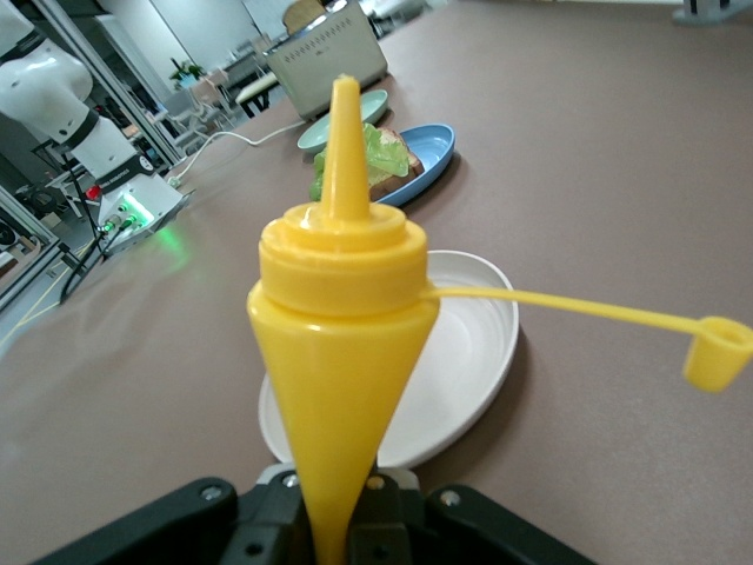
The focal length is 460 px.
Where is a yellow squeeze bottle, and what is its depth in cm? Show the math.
Position in the image: (344, 314)
Endpoints: (259, 344), (430, 296)
Size in pixels = √((430 − 259)² + (344 − 296)²) = 178 px
Physical size ≈ 3.7 cm
Distance = focal length × physical size / size in pixels = 460 × 3.7 / 178 = 9.6 cm
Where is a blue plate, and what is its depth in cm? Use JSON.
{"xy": [432, 141], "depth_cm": 59.7}
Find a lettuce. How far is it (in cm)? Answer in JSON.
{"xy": [385, 158], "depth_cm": 56.0}
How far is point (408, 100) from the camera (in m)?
0.840
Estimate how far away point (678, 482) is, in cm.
19.6
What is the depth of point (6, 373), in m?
0.772
